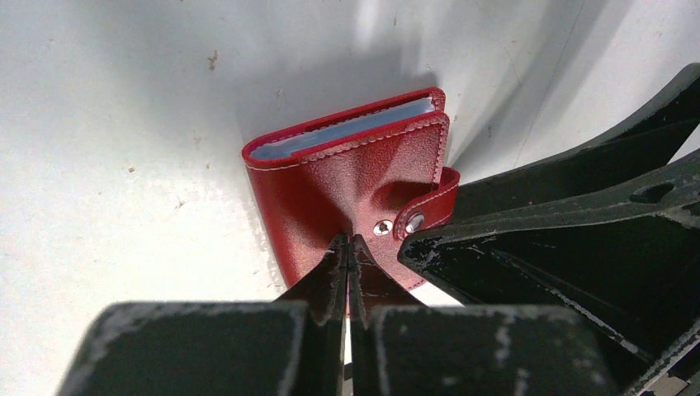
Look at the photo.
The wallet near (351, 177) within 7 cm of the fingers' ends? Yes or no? Yes.
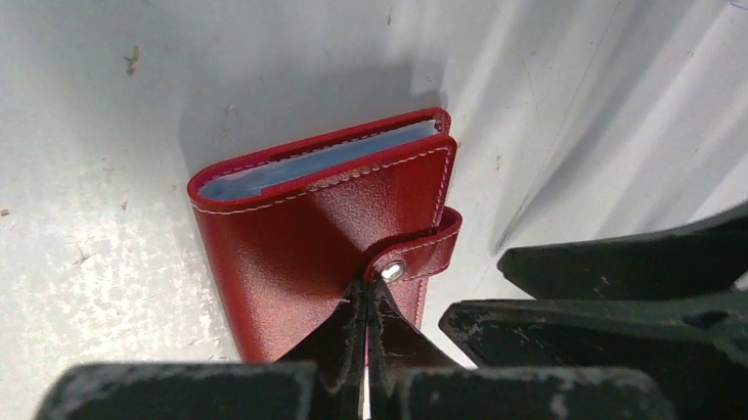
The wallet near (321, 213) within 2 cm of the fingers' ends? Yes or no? No.
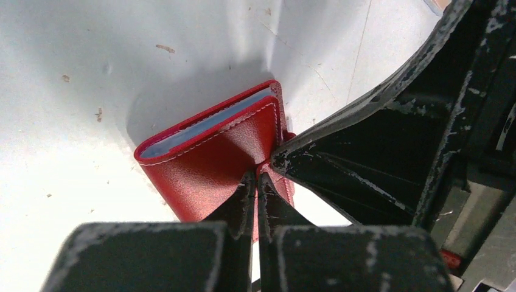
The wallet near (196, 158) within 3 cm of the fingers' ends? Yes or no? No.
